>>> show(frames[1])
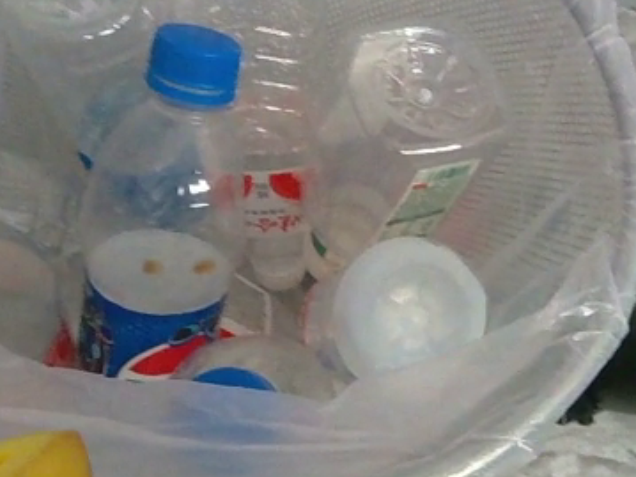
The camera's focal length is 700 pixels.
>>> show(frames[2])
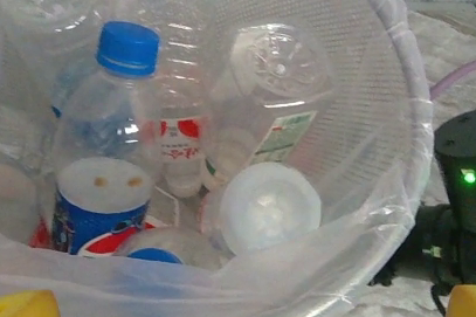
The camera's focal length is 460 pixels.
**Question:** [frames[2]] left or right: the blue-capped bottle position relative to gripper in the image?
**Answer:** Left

